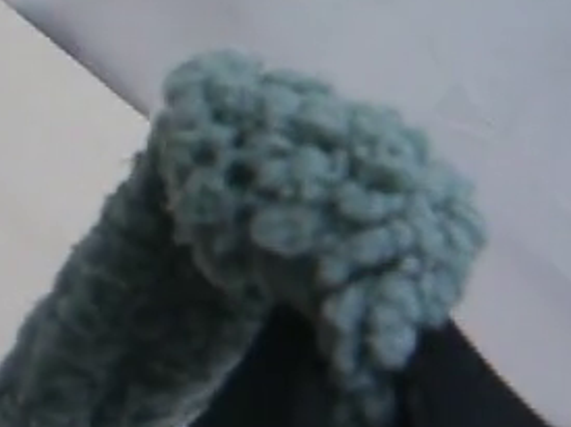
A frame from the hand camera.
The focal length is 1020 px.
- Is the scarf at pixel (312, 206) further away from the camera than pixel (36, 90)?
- no
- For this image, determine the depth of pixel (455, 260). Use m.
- 0.107m
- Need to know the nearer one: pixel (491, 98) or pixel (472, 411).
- pixel (472, 411)
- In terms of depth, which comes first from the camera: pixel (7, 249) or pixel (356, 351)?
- pixel (356, 351)
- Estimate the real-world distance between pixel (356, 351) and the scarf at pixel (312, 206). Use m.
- 0.017m
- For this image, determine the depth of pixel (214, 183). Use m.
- 0.113m
